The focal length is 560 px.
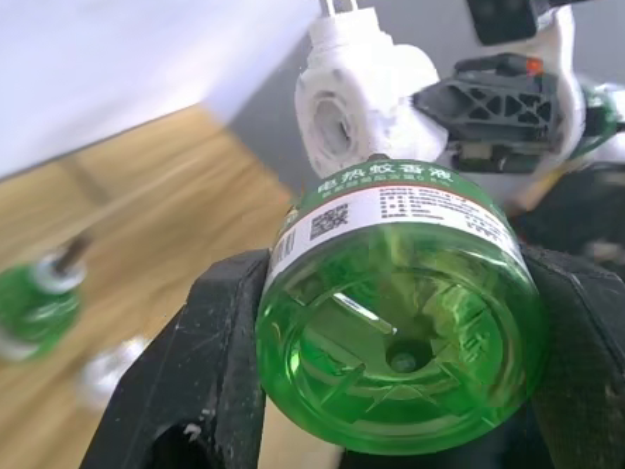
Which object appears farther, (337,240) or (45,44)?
(45,44)

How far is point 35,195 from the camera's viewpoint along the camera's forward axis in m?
0.374

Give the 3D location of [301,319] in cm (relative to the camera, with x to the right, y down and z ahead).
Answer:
(-0.1, 1.2, 8.1)

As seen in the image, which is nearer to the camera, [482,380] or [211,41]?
[482,380]

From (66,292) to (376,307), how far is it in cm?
24.5

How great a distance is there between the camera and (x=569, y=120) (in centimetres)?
24.7

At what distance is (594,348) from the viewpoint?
6.6 cm

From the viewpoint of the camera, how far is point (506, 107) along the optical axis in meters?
0.235

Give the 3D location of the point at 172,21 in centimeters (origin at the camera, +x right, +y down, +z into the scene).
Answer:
(-9.3, -14.2, 37.5)

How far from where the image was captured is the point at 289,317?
0.264 feet

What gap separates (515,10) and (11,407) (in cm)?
29.9

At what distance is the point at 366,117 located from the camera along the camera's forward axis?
0.217m

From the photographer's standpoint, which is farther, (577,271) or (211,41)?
(211,41)

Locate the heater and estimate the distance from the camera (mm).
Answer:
(354, 100), 218 mm

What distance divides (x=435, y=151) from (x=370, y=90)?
39 millimetres

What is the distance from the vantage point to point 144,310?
37.3cm

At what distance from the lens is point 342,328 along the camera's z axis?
8.1 cm

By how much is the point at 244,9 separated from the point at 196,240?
0.655 feet
